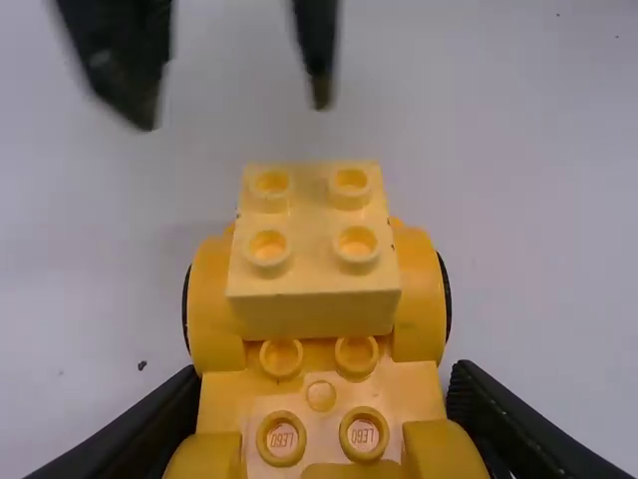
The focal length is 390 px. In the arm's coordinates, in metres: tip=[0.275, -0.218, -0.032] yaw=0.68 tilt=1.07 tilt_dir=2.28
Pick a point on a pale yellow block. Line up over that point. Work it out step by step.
Pale yellow block: at (314, 314)
Going straight down, the gripper lands at: (329, 384)
Offset right in the picture ≈ -0.001 m
Offset up in the picture ≈ 0.006 m
Picture right, in the arm's axes = (cos(yaw), sin(yaw)) = (cos(0.68), sin(0.68)) = (0.778, 0.629)
Picture up, in the arm's axes = (-sin(yaw), cos(yaw)) = (-0.629, 0.778)
Move = offset right × picture right + offset up × picture up = -0.001 × (0.778, 0.629) + 0.006 × (-0.629, 0.778) = (-0.005, 0.004) m
New position = tip + move = (0.275, -0.218) + (-0.005, 0.004) = (0.270, -0.214) m
Length of the move = √((-0.005)² + 0.004²) = 0.006 m
Lined up to begin with (within 0.02 m)? 0.006 < 0.02, so yes
